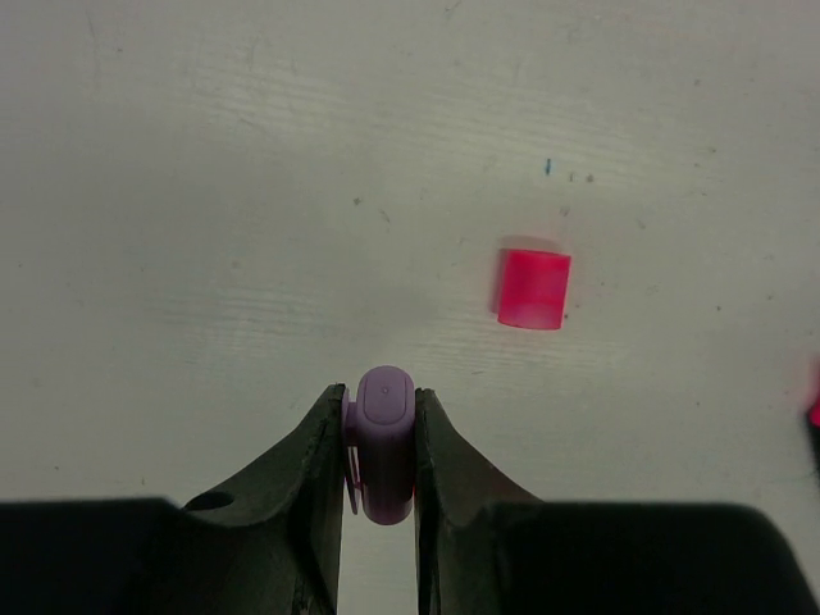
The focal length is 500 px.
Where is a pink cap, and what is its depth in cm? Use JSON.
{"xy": [536, 276], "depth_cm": 19.9}
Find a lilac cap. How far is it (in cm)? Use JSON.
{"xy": [379, 422], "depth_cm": 11.4}
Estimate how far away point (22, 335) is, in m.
0.203
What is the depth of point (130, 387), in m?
0.212
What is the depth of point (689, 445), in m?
0.240
